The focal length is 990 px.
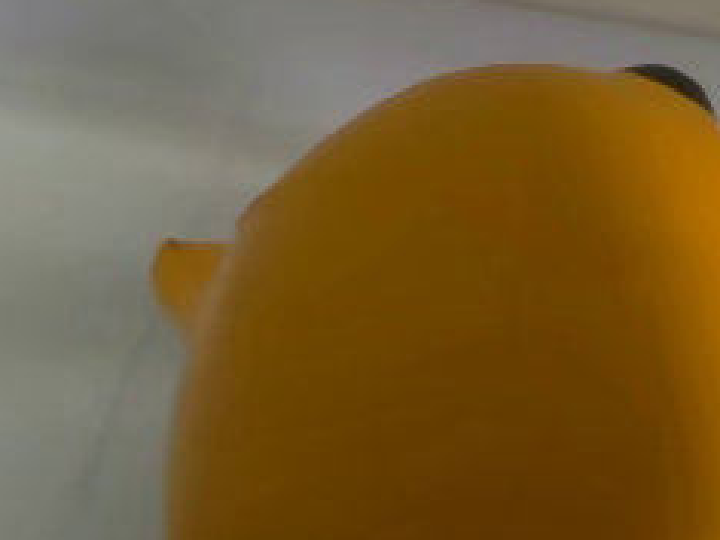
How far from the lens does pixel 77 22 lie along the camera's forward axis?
0.258 meters

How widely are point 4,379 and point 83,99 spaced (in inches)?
2.94

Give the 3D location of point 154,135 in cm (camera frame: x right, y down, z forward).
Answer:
(-4.8, -3.2, 23.5)

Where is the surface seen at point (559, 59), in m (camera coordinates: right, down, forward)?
(0.049, -0.052, 0.239)

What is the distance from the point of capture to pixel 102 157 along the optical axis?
0.764 ft

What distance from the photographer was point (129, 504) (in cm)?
18.8

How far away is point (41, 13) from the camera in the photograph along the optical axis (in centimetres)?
26.1

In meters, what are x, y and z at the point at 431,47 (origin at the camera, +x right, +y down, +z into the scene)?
(0.018, -0.055, 0.244)

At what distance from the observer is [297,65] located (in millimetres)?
244

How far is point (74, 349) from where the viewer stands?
207 millimetres

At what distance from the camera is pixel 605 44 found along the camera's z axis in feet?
0.786

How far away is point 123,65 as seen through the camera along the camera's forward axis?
24.8 cm

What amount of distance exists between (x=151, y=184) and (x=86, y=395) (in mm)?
52

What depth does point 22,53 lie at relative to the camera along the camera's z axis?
253mm
